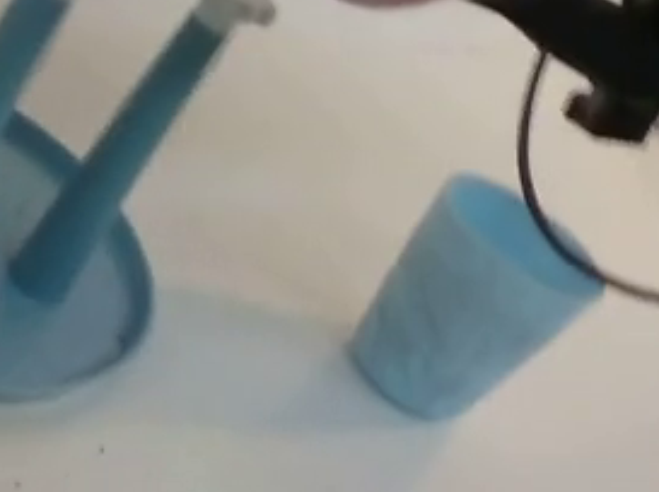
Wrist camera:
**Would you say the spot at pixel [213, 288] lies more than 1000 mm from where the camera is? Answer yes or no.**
no

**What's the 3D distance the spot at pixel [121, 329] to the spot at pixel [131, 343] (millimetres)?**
10 mm

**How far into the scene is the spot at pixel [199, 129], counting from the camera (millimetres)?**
731 mm

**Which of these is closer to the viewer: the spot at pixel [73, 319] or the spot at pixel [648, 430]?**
the spot at pixel [73, 319]

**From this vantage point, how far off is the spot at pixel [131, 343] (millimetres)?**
542 mm

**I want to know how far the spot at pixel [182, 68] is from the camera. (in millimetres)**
484 mm

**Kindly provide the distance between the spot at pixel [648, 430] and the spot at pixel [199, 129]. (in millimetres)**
268 mm

